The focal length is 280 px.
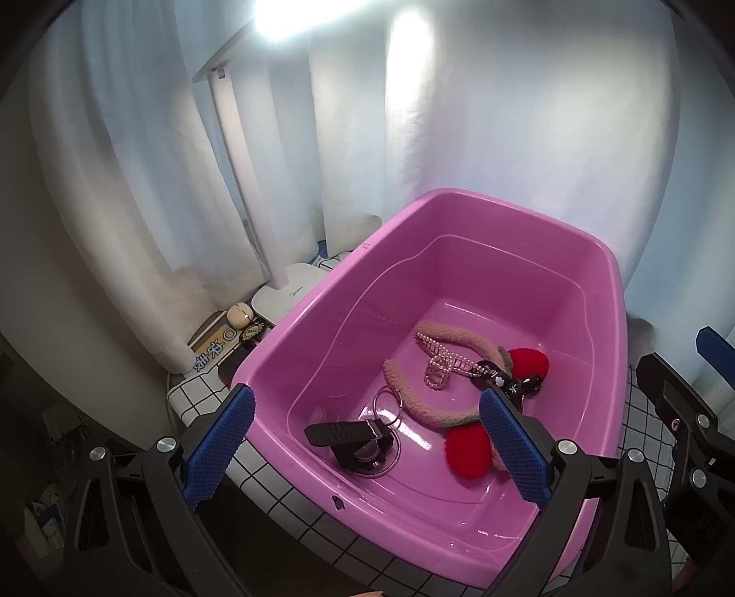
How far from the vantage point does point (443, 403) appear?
0.34 metres

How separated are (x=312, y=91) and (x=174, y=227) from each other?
0.939 feet

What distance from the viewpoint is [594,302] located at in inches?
9.36

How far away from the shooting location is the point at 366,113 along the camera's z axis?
1.108 ft

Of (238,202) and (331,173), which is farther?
(331,173)

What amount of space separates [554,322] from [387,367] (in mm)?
249

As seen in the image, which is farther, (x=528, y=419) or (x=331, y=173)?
(x=331, y=173)

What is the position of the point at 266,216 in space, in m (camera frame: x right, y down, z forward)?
(-0.154, -0.140, 0.396)

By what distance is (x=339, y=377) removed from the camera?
11.22 inches

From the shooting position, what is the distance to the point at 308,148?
42.3 centimetres

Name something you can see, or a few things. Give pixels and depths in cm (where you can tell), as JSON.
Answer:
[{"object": "pearl necklace", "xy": [441, 363]}, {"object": "printed box", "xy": [212, 349], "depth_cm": 43.5}, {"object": "pink plastic tub", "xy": [460, 195], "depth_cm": 32.7}, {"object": "small cream case", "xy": [239, 315], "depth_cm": 45.7}, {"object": "fuzzy beige headband", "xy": [414, 404], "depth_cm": 31.8}, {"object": "black watch", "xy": [349, 434], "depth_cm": 23.8}]

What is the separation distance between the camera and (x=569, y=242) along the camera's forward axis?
0.890 feet

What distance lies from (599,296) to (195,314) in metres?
0.61

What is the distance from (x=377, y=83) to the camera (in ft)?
0.98

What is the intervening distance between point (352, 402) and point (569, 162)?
39.0cm

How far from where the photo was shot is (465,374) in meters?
0.35

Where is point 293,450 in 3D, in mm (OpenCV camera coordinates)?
(-44, 84, 147)

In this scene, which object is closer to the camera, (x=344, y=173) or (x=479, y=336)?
(x=479, y=336)
